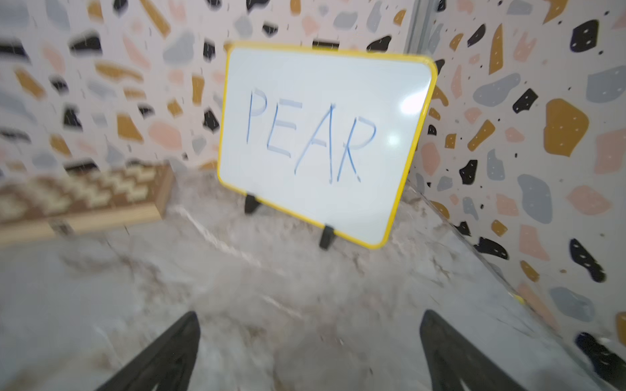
Taking depth into account, the spot at (350, 32) and the spot at (495, 263) are four hundred forty-eight millimetres apart.
Seen from the camera, the spot at (481, 338) lies at a depth of two hundred thirty millimetres.
From where the picture was taken, the spot at (199, 297) is about two hundred fifty-seven millimetres away.
The spot at (385, 377) appears at a camera distance of two hundred four millimetres.
The spot at (350, 32) is at a depth of four hundred twenty-three millimetres.
